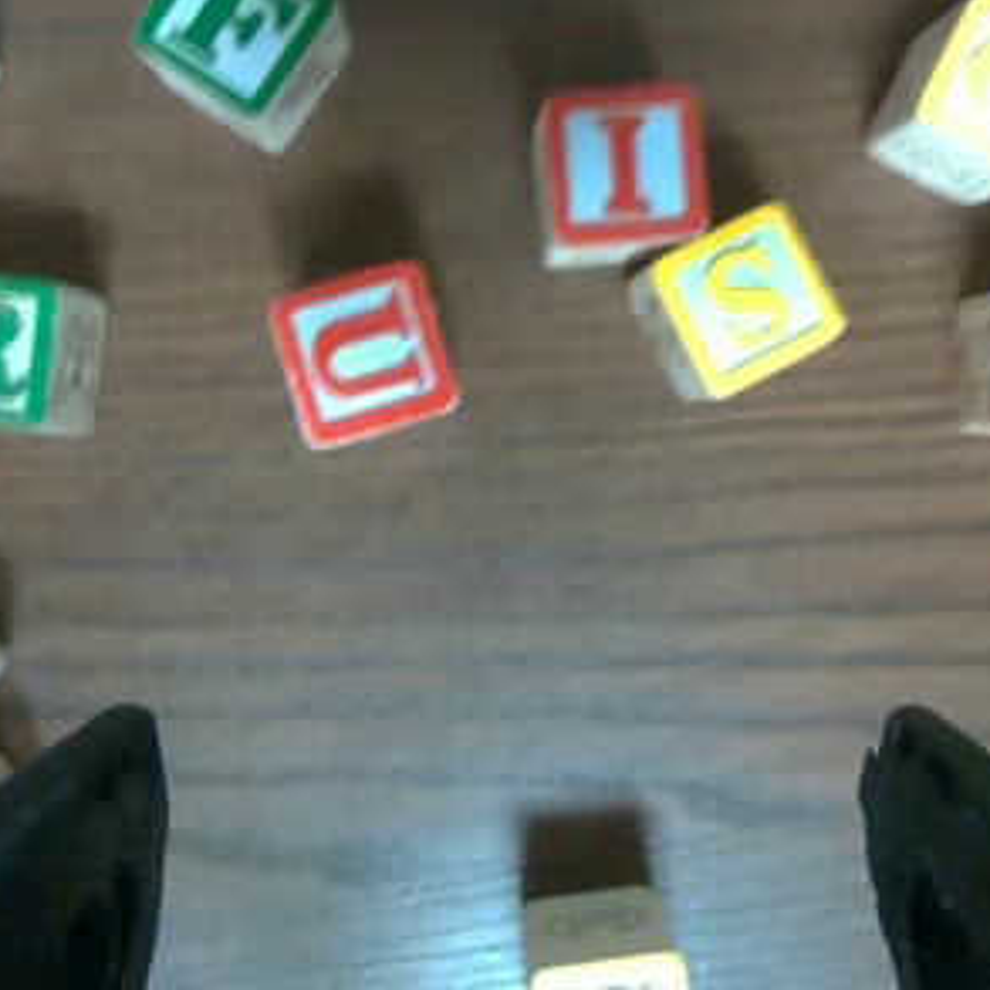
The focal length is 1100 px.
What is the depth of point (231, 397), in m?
0.238
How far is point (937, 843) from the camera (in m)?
0.080
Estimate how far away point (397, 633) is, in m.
0.240
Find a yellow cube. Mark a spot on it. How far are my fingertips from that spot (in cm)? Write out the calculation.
Where the fingertips would meet: pixel (497, 771), depth ≈ 9.5 cm
Yellow cube: pixel (738, 302), depth ≈ 21.5 cm
Forward = object depth - fingertip depth = 21.5 - 9.5 = 12.0 cm
Right of the fingertips ≈ 4.6 cm
Down from the fingertips ≈ -4.9 cm
Straight-line distance = √(forward² + right² + down²) = √(12.0² + 4.6² + (-4.9)²) = 13.8 cm
